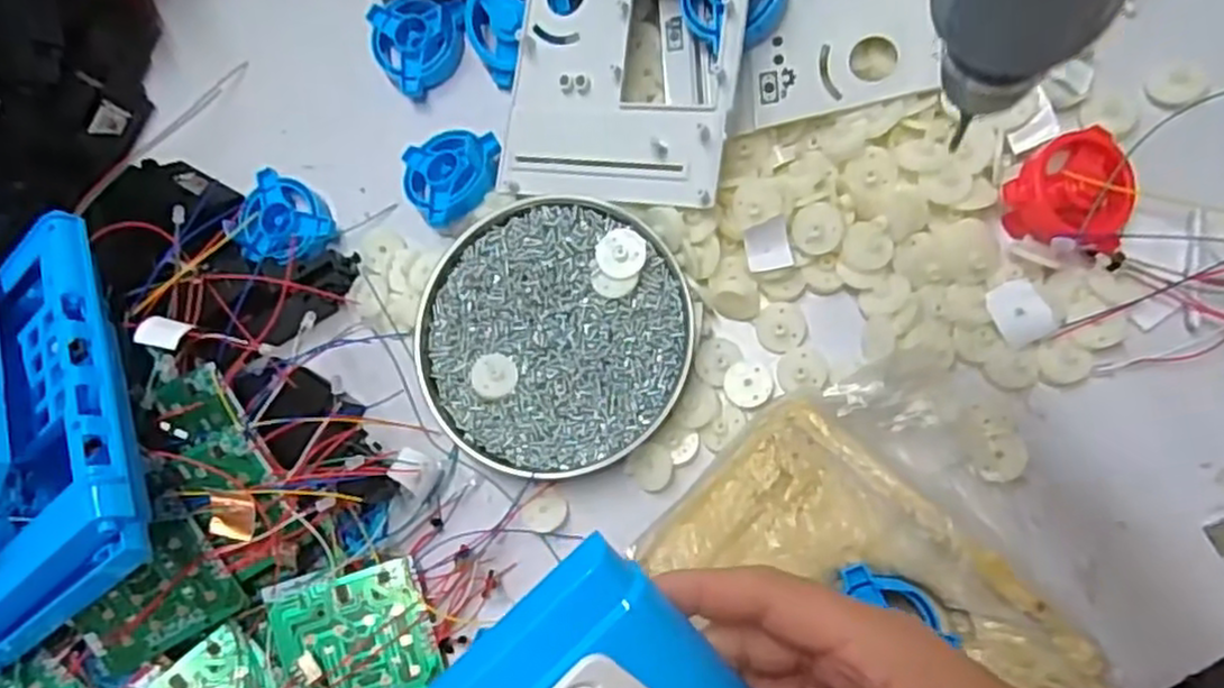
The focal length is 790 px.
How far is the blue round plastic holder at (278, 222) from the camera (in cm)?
43.3
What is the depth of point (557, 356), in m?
0.374
